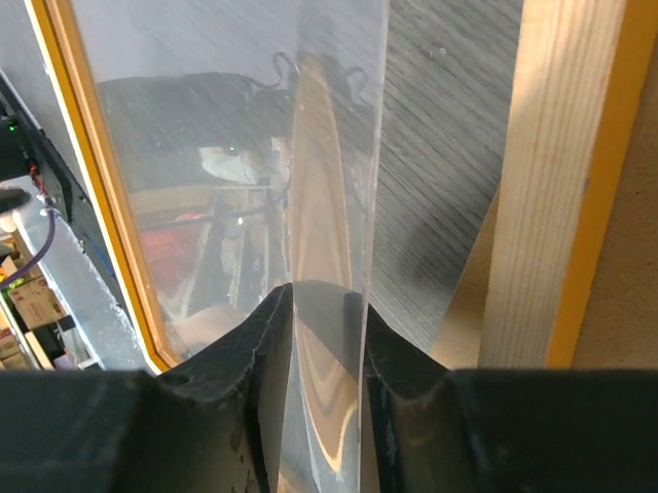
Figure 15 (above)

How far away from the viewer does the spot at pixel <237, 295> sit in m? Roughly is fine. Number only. 0.25
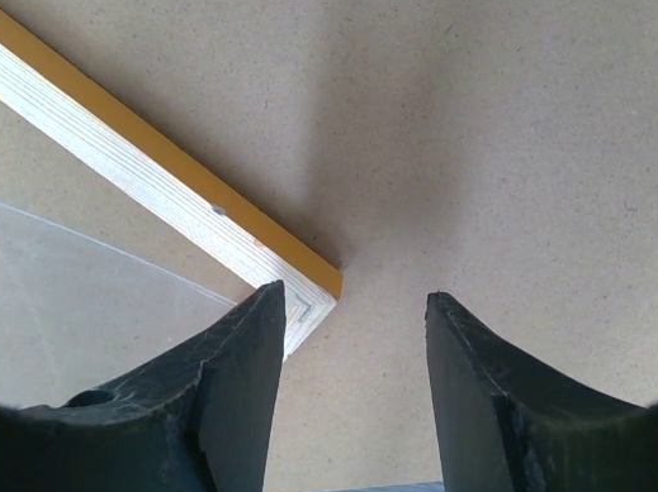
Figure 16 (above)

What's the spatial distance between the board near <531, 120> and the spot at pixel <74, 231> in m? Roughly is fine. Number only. 0.16
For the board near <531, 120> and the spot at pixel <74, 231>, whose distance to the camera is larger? spot at pixel <74, 231>
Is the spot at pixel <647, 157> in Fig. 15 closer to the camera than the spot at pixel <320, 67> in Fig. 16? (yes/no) yes
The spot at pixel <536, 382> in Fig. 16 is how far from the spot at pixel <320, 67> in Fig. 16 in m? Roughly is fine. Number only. 0.12
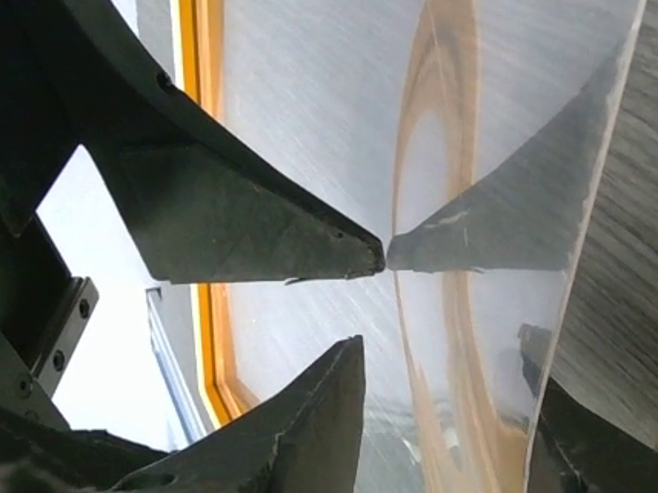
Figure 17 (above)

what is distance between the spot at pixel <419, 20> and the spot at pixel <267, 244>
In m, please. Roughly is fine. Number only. 0.08
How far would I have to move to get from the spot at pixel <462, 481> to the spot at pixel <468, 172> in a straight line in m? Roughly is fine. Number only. 0.09
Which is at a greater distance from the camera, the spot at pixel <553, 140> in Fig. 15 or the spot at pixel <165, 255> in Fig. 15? spot at pixel <165, 255> in Fig. 15
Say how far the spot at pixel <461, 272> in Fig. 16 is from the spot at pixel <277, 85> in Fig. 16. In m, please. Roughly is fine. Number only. 0.09
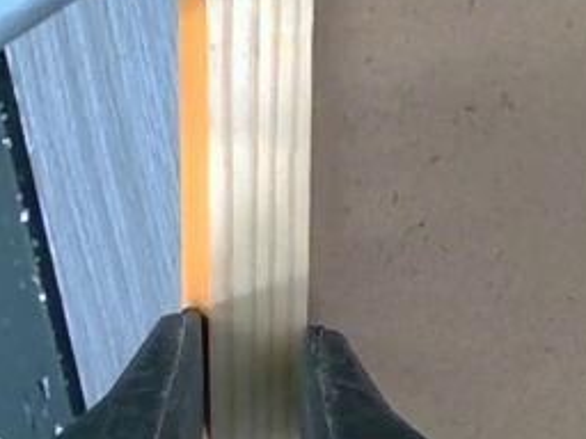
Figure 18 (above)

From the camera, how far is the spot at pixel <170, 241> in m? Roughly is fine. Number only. 0.35
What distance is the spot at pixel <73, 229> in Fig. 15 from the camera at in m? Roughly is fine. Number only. 0.51
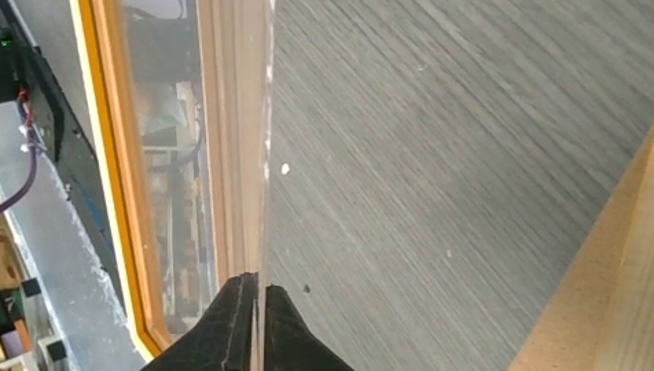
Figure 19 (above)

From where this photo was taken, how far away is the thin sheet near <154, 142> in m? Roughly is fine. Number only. 0.34
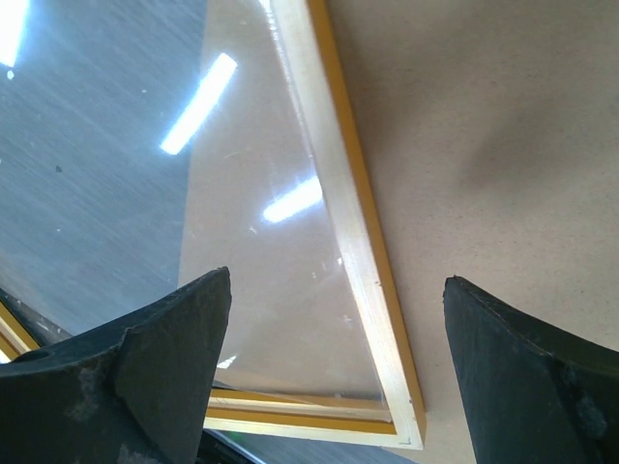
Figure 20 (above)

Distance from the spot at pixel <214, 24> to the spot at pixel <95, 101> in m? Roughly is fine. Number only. 0.08
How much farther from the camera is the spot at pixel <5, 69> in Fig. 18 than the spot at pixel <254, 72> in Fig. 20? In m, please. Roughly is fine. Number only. 0.18
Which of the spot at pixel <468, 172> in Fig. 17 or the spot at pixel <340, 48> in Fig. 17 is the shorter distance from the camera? spot at pixel <468, 172> in Fig. 17
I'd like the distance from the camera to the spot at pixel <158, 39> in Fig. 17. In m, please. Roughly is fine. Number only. 0.47
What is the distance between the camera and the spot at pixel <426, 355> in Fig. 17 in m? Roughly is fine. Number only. 0.20
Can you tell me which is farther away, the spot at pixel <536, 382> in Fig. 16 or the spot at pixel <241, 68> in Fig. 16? spot at pixel <241, 68> in Fig. 16
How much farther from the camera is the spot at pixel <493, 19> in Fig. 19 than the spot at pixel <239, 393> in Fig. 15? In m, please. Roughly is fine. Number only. 0.08
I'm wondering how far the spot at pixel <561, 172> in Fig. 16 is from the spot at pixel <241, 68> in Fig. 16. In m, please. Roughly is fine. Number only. 0.11
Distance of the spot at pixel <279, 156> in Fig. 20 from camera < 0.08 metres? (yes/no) no
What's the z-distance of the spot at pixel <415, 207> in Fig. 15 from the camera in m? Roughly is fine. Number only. 0.13
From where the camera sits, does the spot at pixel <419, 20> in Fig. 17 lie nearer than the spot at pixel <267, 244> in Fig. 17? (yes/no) yes
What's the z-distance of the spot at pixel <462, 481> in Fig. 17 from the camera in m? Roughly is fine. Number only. 0.19
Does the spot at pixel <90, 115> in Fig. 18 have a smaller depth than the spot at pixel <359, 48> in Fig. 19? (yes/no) no
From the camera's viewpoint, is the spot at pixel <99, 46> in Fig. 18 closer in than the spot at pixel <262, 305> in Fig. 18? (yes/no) no
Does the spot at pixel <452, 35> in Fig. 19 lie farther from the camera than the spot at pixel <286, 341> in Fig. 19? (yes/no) yes
